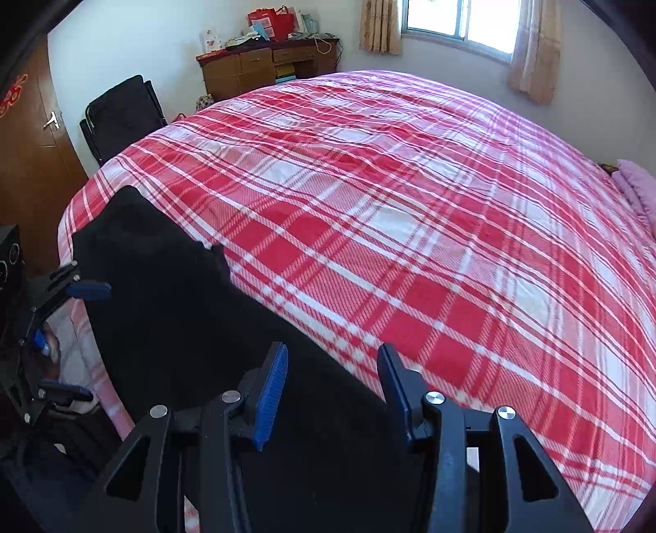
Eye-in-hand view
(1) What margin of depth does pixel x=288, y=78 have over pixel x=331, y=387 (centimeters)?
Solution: 145.6
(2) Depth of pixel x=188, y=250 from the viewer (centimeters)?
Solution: 19.3
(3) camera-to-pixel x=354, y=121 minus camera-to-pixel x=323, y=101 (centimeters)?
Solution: -8.1
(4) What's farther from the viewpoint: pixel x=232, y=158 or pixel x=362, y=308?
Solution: pixel x=232, y=158
